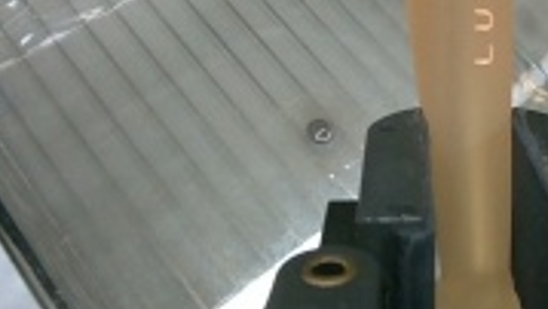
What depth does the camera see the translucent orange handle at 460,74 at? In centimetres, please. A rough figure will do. 9 cm.
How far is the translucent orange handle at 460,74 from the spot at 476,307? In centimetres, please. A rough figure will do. It comes to 3 cm.
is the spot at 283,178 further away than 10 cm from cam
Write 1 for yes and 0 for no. 1
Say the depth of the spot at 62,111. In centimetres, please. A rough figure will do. I'd estimate 21 cm.
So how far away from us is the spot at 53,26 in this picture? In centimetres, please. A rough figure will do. About 22 cm from the camera.
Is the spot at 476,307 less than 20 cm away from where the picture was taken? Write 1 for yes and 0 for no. 1
